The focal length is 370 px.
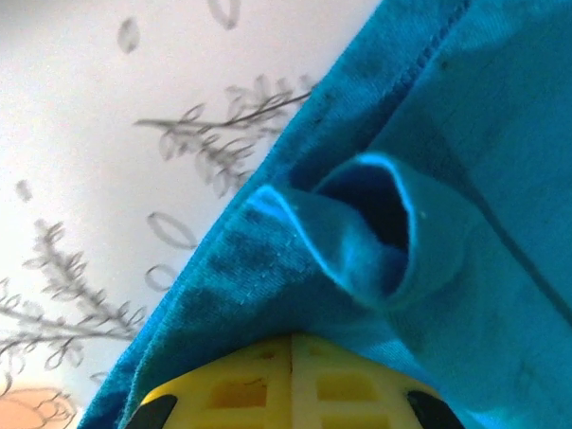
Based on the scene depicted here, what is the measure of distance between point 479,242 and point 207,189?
2.54 inches

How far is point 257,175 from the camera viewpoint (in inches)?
2.93

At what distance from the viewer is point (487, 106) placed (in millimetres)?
78

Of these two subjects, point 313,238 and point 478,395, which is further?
point 478,395

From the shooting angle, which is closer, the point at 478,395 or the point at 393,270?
the point at 393,270

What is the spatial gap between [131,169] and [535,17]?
3.38 inches

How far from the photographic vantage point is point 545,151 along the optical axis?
0.08 metres

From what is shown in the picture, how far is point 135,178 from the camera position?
0.07 m

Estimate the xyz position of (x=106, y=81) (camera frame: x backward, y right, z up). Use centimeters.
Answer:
(-6.4, -3.2, 2.3)

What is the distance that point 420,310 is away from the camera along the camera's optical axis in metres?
0.09

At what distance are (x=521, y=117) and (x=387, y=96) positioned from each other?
33 mm

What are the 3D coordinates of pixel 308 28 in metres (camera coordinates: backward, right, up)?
(-0.068, 0.004, 0.034)

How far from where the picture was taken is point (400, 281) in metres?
0.07

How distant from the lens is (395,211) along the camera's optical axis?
0.07 meters

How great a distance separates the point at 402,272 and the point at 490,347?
0.158ft

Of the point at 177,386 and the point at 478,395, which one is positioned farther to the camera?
the point at 478,395

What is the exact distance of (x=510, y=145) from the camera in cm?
8.2

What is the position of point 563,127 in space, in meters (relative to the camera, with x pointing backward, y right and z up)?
(-0.083, 0.063, 0.020)

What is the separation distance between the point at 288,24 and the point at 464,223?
5.6cm

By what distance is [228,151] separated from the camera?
0.07 m

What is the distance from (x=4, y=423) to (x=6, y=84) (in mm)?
77
